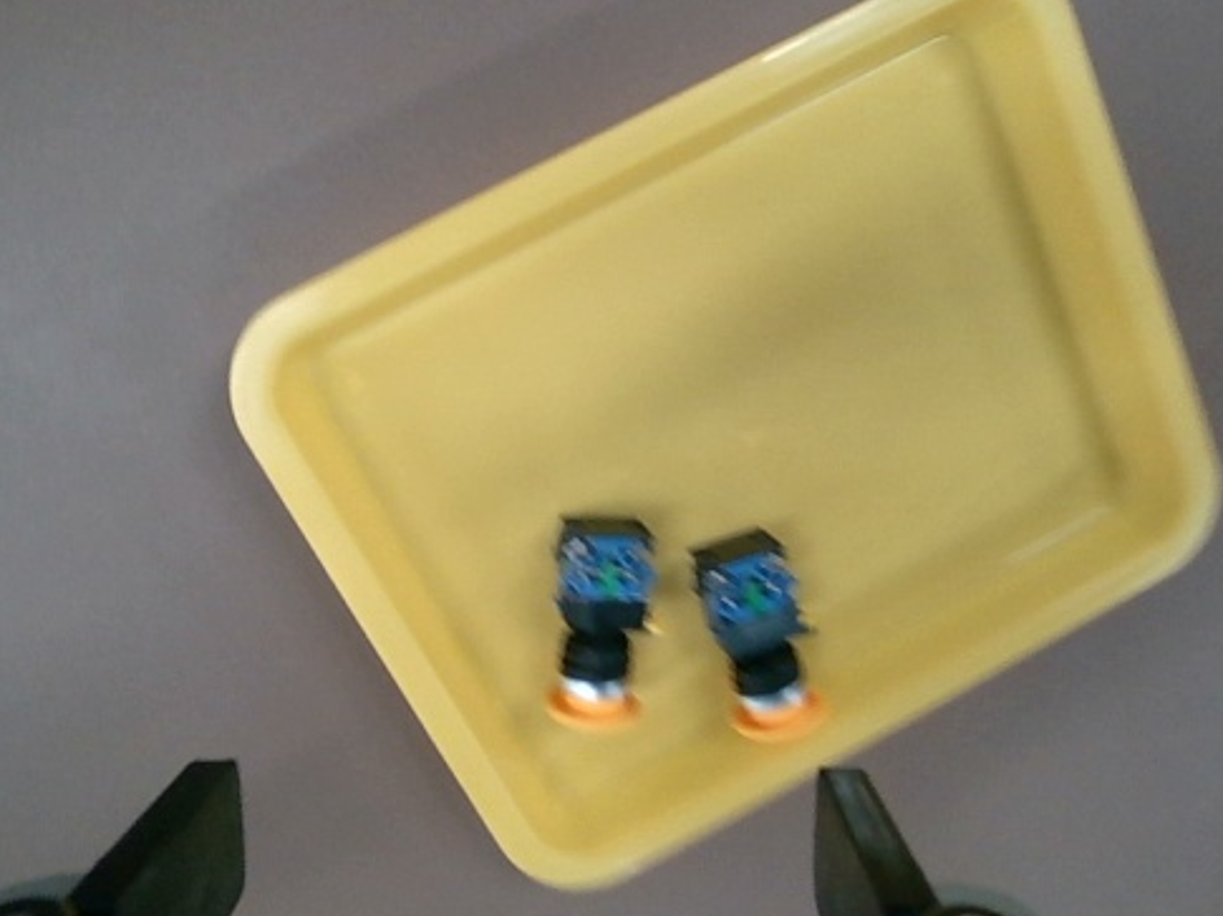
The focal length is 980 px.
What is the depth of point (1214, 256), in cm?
41.4
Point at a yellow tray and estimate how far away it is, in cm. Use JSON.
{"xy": [835, 304], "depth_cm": 39.4}
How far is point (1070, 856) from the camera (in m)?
0.470
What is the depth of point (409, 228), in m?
0.363
